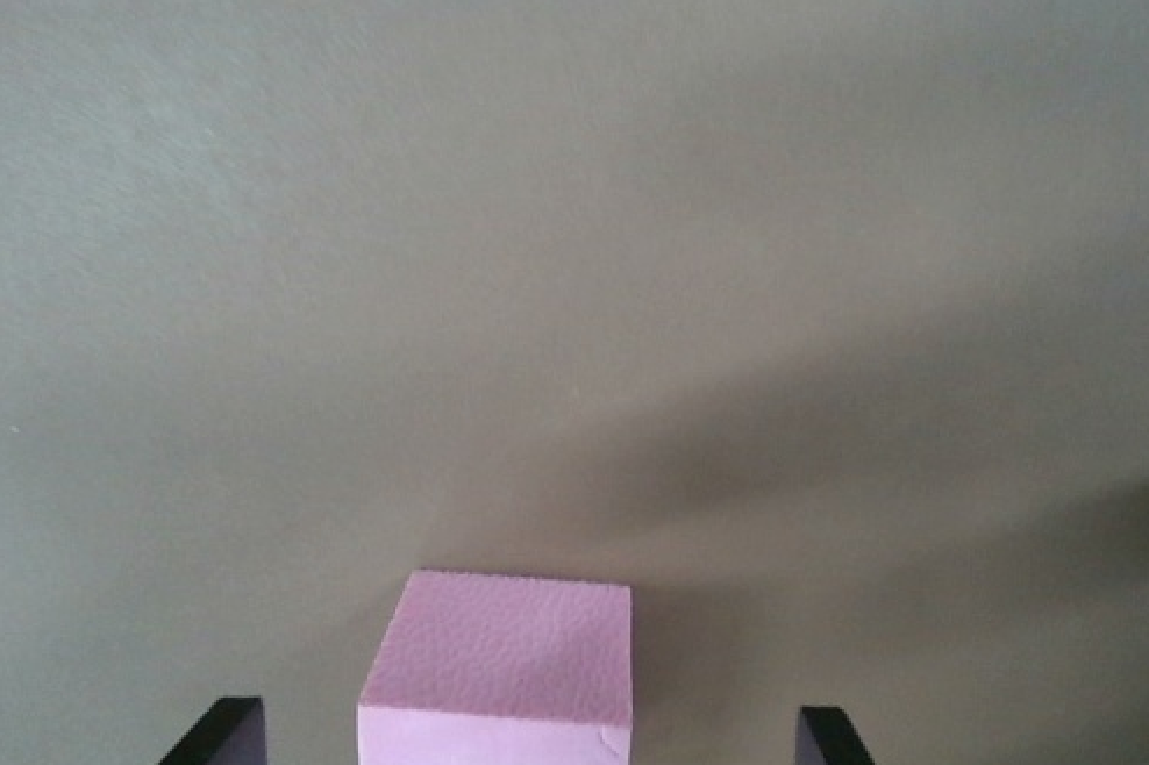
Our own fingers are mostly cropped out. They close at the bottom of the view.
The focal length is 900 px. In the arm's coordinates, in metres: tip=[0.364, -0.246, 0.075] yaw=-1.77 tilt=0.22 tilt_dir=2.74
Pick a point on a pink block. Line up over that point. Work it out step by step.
Pink block: pixel (496, 703)
Going straight down, the gripper lands at: (563, 546)
Gap right in the picture ≈ -0.012 m
Gap up in the picture ≈ -0.014 m
Picture right, in the arm's axes = (cos(yaw), sin(yaw)) = (cos(-1.77), sin(-1.77)) = (-0.198, -0.980)
Picture up, in the arm's axes = (-sin(yaw), cos(yaw)) = (0.980, -0.198)
Move = gap right · picture right + gap up · picture up = -0.012 · (-0.198, -0.980) + (-0.014) · (0.980, -0.198) = (-0.011, 0.015) m
New position = tip + move = (0.364, -0.246) + (-0.011, 0.015) = (0.353, -0.231) m
Distance to move = √((-0.011)² + 0.015²) = 0.019 m
Lined up before the move (within 0.02 m)? 0.019 < 0.02, so yes
